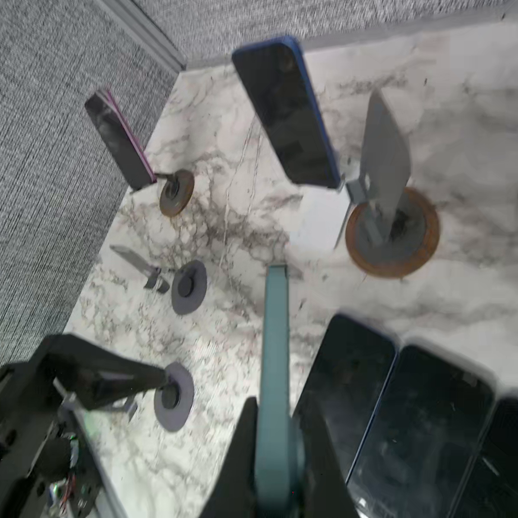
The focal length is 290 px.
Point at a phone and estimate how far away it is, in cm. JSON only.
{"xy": [271, 69], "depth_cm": 23.8}
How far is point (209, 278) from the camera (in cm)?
44.7
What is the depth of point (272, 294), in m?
0.09
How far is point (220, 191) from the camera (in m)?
0.49
